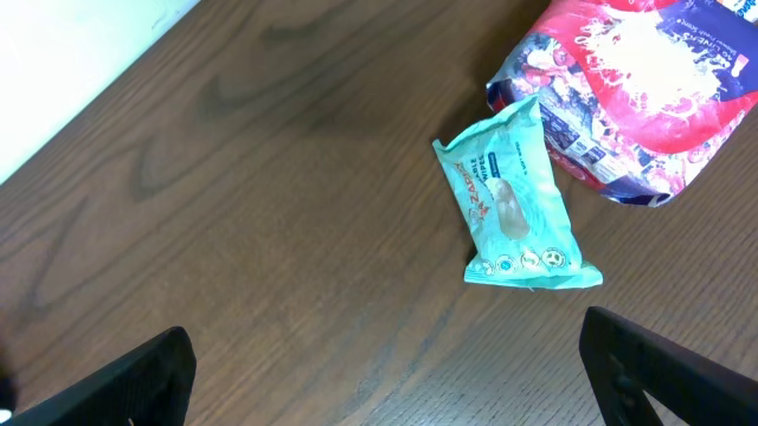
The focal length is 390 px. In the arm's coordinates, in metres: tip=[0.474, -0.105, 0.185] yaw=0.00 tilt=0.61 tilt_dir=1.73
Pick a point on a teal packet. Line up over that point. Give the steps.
Teal packet: pixel (495, 160)
Spot straight below the gripper: (404, 302)
Error right in the picture ~ 0.061 m
Error up in the picture ~ 0.094 m
Picture right, in the arm's axes = (cos(yaw), sin(yaw)) = (cos(0.00), sin(0.00)) = (1.000, 0.000)
Picture up, in the arm's axes = (-sin(yaw), cos(yaw)) = (0.000, 1.000)
Move = error right * picture right + error up * picture up = 0.061 * (1.000, 0.000) + 0.094 * (0.000, 1.000) = (0.061, 0.094) m
Goal = tip + move = (0.474, -0.105) + (0.061, 0.094) = (0.535, -0.011) m
Length of the move = sqrt(0.061**2 + 0.094**2) = 0.112 m
Lined up before moving (within 0.02 m)? 0.112 >= 0.02, so no
